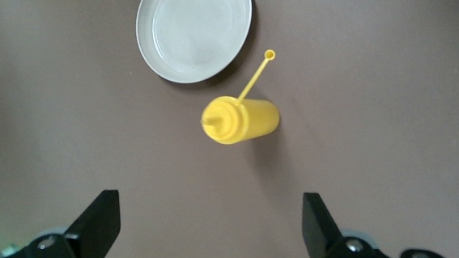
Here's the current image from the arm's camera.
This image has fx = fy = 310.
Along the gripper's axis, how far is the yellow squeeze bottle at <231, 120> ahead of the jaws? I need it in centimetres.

13.2 centimetres

